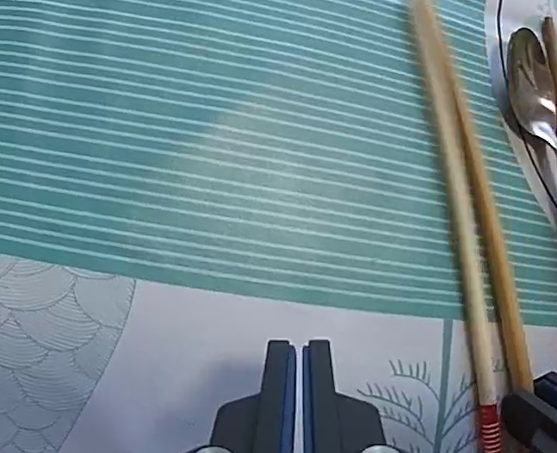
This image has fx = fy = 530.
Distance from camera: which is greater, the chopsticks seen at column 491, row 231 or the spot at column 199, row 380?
the chopsticks seen at column 491, row 231
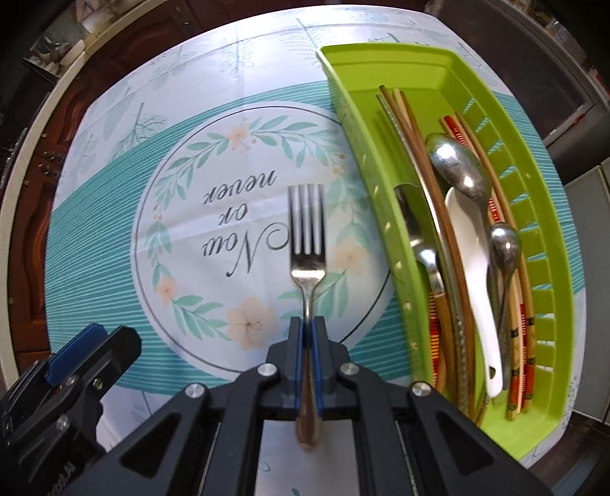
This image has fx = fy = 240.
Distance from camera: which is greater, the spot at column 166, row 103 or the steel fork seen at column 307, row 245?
the spot at column 166, row 103
